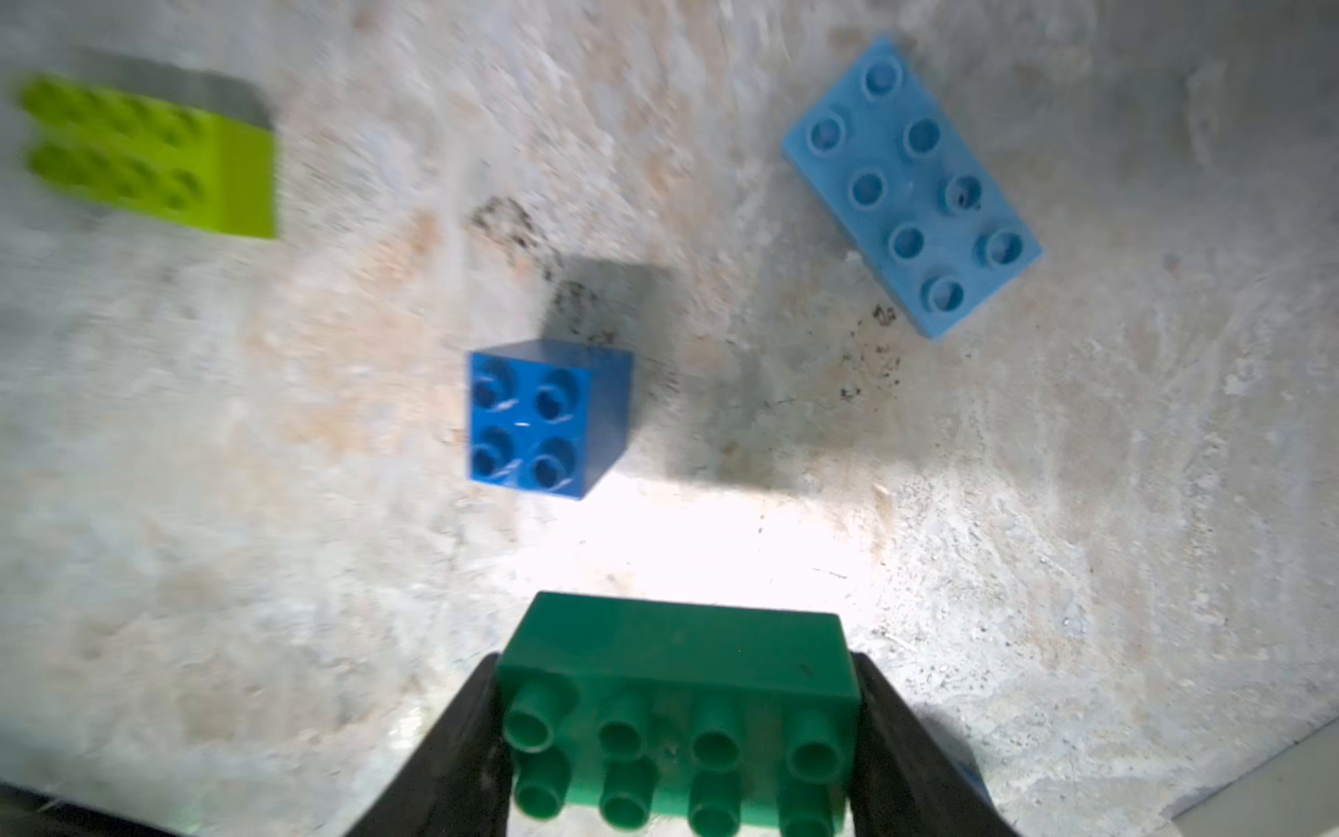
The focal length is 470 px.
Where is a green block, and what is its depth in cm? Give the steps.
Position in the image: (685, 710)
Edges: (504, 705), (854, 732)
Apparent size = √((854 − 504)² + (732 − 705)²) = 351 px
True size ≈ 5.8 cm
Distance from the camera = focal length × true size ÷ apparent size = 470 × 5.8 ÷ 351 = 7.8 cm
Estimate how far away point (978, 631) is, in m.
0.15
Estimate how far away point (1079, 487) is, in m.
0.14
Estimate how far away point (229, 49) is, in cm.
14.7
